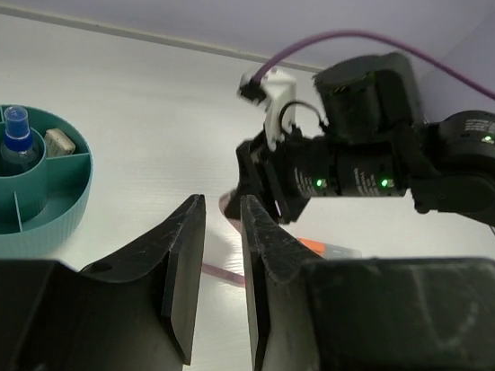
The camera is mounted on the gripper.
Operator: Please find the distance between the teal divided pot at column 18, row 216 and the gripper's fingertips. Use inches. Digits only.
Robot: 10.7
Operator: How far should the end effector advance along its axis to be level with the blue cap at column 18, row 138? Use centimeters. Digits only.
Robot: 12.2
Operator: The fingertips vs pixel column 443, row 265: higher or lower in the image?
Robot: higher
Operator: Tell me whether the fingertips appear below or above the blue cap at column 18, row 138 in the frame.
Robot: below
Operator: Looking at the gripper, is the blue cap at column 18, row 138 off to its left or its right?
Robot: left
